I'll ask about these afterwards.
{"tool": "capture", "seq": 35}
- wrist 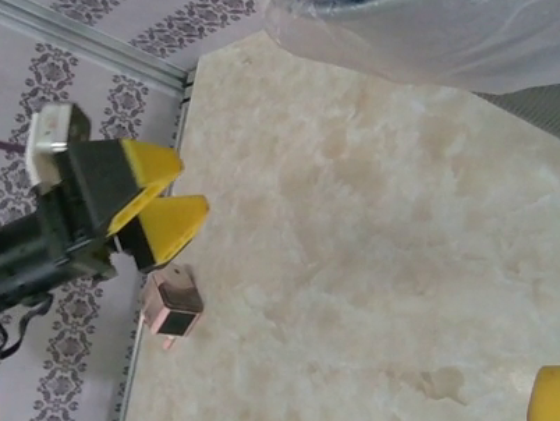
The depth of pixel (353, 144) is 59.3 cm.
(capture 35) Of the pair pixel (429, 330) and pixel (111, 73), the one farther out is pixel (111, 73).
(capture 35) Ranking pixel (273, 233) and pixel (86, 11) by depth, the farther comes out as pixel (86, 11).
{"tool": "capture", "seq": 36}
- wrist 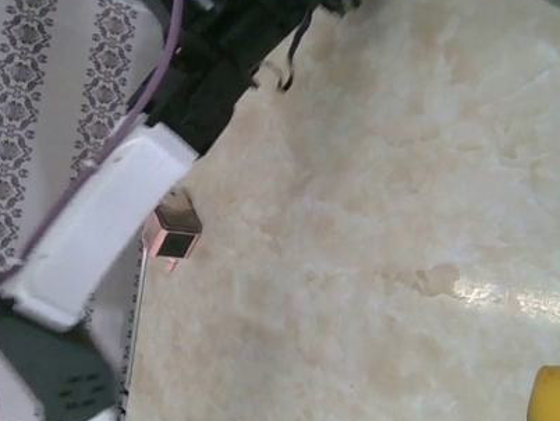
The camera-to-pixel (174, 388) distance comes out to 71.9 cm.
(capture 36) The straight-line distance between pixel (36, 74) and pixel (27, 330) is 54.5 cm.
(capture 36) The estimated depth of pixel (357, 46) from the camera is 53.6 cm.
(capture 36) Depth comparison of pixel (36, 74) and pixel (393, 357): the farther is pixel (36, 74).
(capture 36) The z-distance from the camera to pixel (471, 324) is 40.8 cm.
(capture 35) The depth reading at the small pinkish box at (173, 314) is 70.6 cm.
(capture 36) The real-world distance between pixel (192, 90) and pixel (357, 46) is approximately 19.7 cm.
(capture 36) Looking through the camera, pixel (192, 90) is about 42.0 cm away.
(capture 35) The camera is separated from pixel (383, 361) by 50.2 cm.
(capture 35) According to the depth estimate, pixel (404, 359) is 48.6 cm from the camera.
